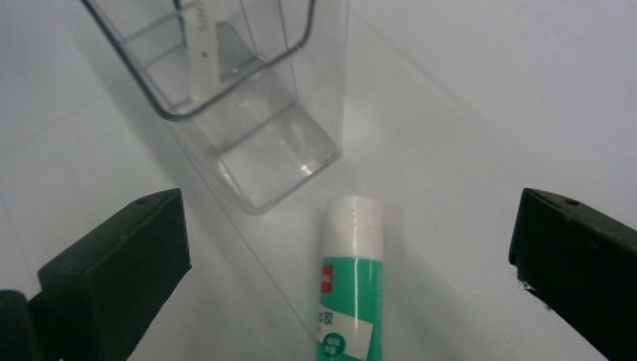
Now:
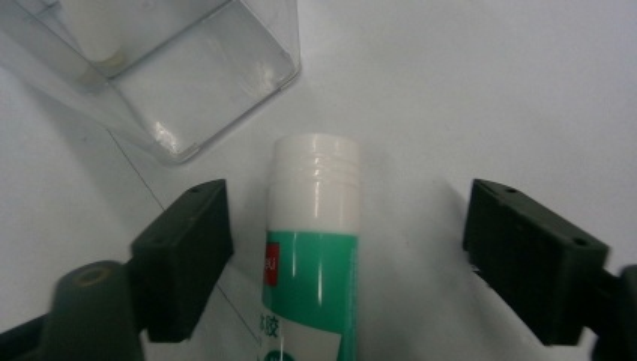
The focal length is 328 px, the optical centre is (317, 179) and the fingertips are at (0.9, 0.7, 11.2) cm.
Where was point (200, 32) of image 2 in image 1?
[273, 125]
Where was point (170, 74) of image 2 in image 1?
[254, 152]
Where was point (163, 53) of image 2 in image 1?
[249, 138]
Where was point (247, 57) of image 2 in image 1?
[303, 142]
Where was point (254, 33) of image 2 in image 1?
[309, 126]
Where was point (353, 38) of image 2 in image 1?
[377, 129]
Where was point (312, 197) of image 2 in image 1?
[352, 236]
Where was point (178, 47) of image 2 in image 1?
[259, 135]
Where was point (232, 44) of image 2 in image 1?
[294, 133]
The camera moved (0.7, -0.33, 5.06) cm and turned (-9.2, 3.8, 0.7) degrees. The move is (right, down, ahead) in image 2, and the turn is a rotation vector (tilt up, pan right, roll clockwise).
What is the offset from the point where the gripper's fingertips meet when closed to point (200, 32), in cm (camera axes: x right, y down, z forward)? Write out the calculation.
Match in image 1: (273, 125)
Lens distortion: small
Corrected for the turn = (273, 125) rotated by (9.2, -3.8, -0.7) degrees = (247, 69)
Disparity in x = 247 - 200 = 47 px
Pixels from centre = 247 - 317 = -70 px
Depth = (focal length * move right - pixels from centre * move ahead) / disparity = (328 * 0.7 - (-70) * 5.06) / 47 = (229.6 - (-354.2)) / 47 = 583.8 / 47 = 12.4 cm
Right of the camera = (x - centre x) * depth / focal length = (200 - 317) * 12.4 / 328 = -4.4 cm
Down from the camera = (y - centre y) * depth / focal length = (32 - 179) * 12.4 / 328 = -5.6 cm
Offset = (right, down, depth) - fingertips = (-4.4, -5.6, 12.4) - (0.9, 0.7, 11.2) = (-5.3, -6.3, 1.2) cm
Is that point where the fingertips would close? no
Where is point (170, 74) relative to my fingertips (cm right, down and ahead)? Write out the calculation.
Match in image 1: (254, 152)
Lens distortion: small
Corrected for the turn = (254, 152) rotated by (9.2, -3.8, -0.7) degrees = (228, 98)
Disparity in x = 228 - 170 = 58 px
Pixels from centre = 228 - 317 = -89 px
Depth = (focal length * move right - pixels from centre * move ahead) / disparity = (328 * 0.7 - (-89) * 5.06) / 58 = (229.6 - (-450.34)) / 58 = 679.94 / 58 = 11.7 cm
Right of the camera = (x - centre x) * depth / focal length = (170 - 317) * 11.7 / 328 = -5.2 cm
Down from the camera = (y - centre y) * depth / focal length = (74 - 179) * 11.7 / 328 = -3.7 cm
Offset = (right, down, depth) - fingertips = (-5.2, -3.7, 11.7) - (0.9, 0.7, 11.2) = (-6.1, -4.4, 0.5) cm
Is that point where the fingertips would close? no
